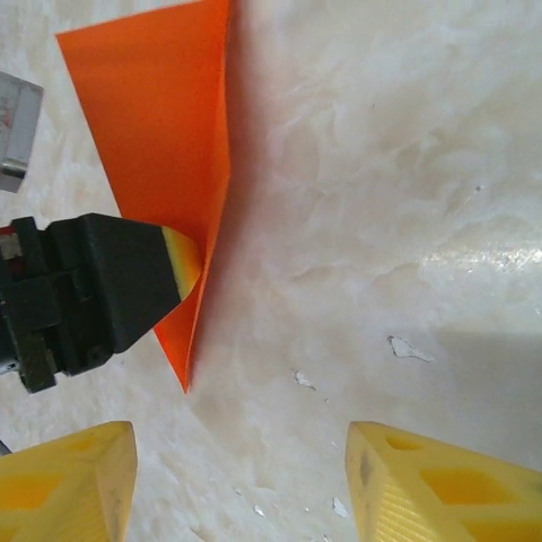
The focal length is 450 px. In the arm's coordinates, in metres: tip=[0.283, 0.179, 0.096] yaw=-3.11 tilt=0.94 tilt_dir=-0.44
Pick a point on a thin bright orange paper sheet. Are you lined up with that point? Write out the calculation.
Thin bright orange paper sheet: at (146, 70)
Where the gripper would land, going straight down: (438, 367)
Gap right in the image: about -0.128 m
Gap up in the image: about 0.126 m
Image right, in the arm's axes = (cos(yaw), sin(yaw)) = (cos(-3.11), sin(-3.11)) = (-1.000, -0.032)
Image up, in the arm's axes = (-sin(yaw), cos(yaw)) = (0.032, -1.000)
Move = gap right * image right + gap up * image up = -0.128 * (-1.000, -0.032) + 0.126 * (0.032, -1.000) = (0.132, -0.122) m
New position = tip + move = (0.283, 0.179) + (0.132, -0.122) = (0.415, 0.057) m
Distance to move = sqrt(0.132^2 + (-0.122)^2) = 0.180 m
Lined up (within 0.02 m)? 0.180 >= 0.02, so no
